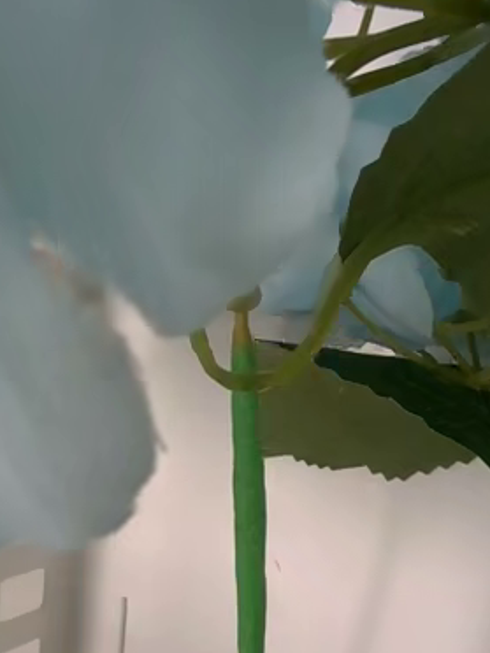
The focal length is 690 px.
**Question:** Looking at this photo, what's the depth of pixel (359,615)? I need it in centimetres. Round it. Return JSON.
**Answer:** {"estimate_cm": 20}

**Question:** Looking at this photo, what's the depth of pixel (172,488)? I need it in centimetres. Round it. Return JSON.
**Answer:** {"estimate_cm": 23}

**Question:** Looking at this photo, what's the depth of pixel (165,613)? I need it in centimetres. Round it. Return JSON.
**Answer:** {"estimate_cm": 23}

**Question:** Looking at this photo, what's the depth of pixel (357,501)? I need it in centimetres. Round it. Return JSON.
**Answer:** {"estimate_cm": 21}

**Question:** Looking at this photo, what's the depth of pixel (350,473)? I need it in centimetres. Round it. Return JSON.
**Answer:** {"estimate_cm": 21}

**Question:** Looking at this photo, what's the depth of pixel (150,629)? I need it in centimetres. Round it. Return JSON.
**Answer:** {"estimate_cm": 23}

